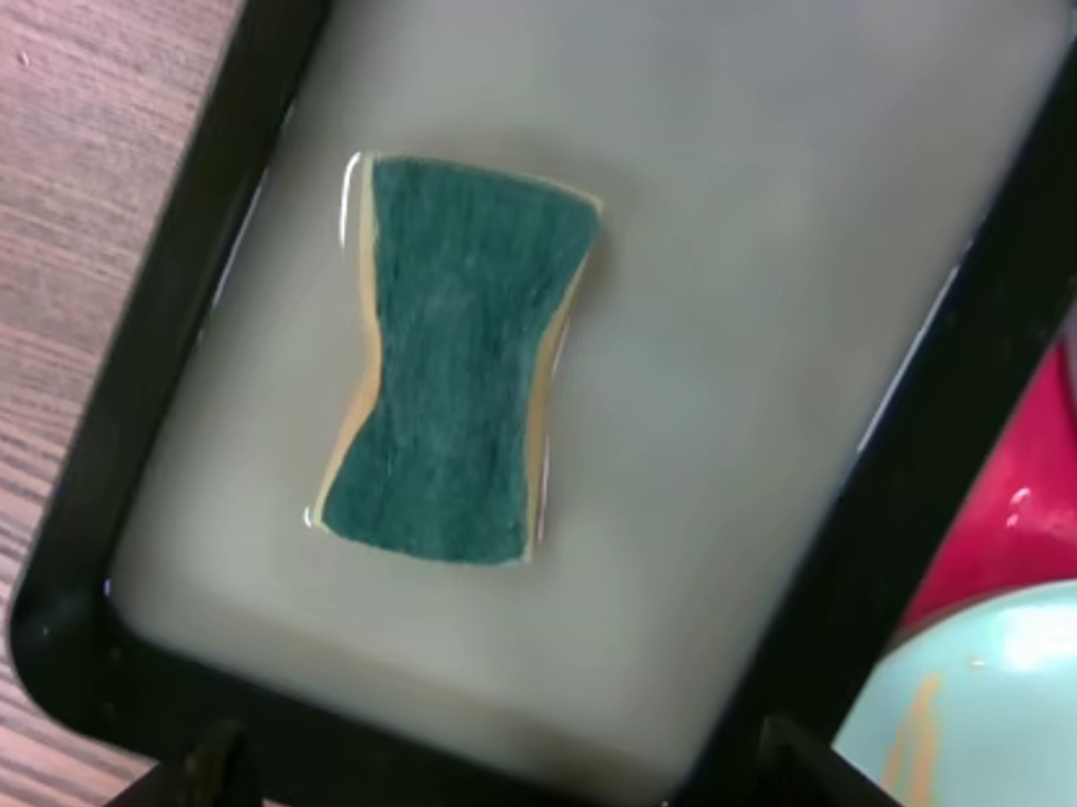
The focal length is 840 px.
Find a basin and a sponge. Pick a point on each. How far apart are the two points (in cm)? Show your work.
Basin: pixel (154, 389), depth ~ 19.7 cm
Sponge: pixel (446, 358), depth ~ 18.6 cm
Offset across the image ~ 7.0 cm
Depth offset = 19.7 - 18.6 = 1.1 cm
Straight-line distance = sqrt(offset across the image**2 + depth offset**2) = sqrt(7.0**2 + 1.1**2) = 7.1 cm
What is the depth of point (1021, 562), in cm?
24.2
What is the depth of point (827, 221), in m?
0.216
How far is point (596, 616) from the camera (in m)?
0.232
